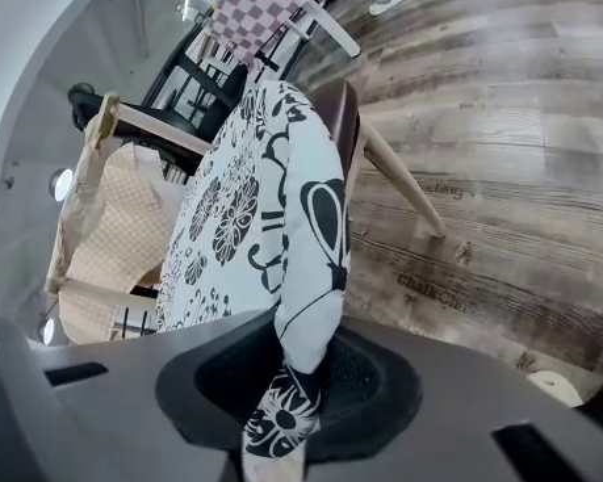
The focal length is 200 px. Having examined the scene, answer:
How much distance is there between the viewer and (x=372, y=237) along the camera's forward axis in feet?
1.84

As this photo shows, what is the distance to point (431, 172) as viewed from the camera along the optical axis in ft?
1.51

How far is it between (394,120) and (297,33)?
6.158 feet

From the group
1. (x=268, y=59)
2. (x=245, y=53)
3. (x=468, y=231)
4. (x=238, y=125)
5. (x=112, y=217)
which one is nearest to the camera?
(x=238, y=125)

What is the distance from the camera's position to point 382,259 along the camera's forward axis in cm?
52.3

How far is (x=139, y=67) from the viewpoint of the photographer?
2.95m

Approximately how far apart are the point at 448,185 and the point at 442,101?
11.37 inches

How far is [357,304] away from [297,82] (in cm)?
164.9

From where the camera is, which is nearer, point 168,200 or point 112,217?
point 112,217

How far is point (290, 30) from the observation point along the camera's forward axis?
1.37 m

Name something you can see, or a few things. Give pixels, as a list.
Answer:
- cushion (263, 214)

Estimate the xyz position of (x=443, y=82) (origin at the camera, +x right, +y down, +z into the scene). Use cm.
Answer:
(46.8, -48.9, 44.2)

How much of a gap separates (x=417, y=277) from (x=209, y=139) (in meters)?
0.94

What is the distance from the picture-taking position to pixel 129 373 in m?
0.04

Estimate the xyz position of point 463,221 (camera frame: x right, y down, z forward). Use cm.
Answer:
(36.9, -3.5, 38.8)

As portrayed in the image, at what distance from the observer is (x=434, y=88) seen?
46.8 centimetres

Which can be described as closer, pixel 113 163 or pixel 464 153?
pixel 464 153

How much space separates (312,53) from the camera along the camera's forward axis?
126.4cm
